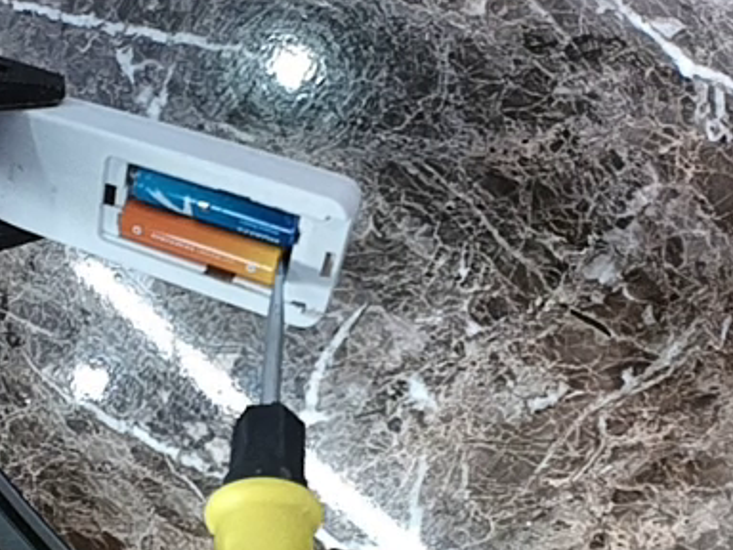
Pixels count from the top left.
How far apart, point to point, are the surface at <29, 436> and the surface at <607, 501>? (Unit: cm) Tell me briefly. Going straight from the surface at <29, 436> to the surface at <607, 501> covers 25.7 centimeters.
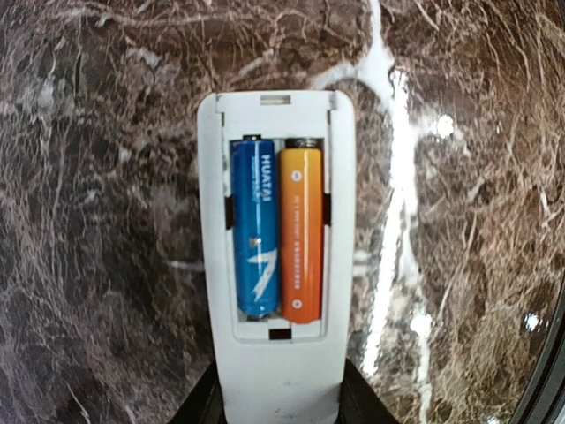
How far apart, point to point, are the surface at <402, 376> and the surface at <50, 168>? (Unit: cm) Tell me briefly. Going straight from the surface at <402, 376> to the surface at <50, 168> covers 16.8 centimeters.
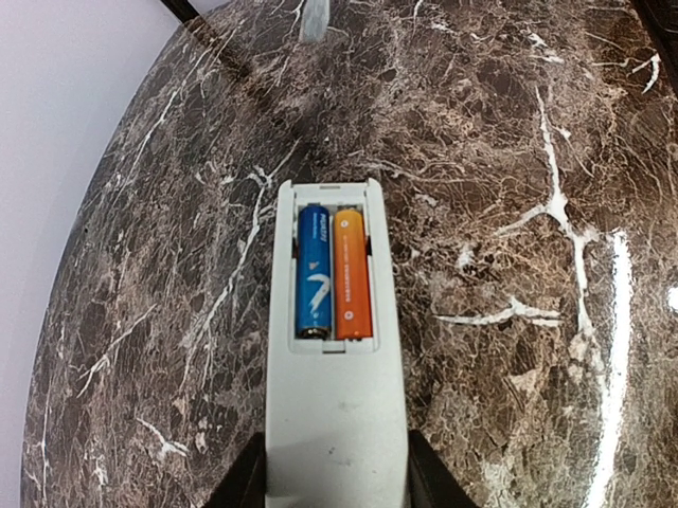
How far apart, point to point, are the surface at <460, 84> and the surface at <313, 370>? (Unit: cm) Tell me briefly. Going straight from the surface at <460, 84> to the surface at <313, 370> covers 25.0 centimeters.
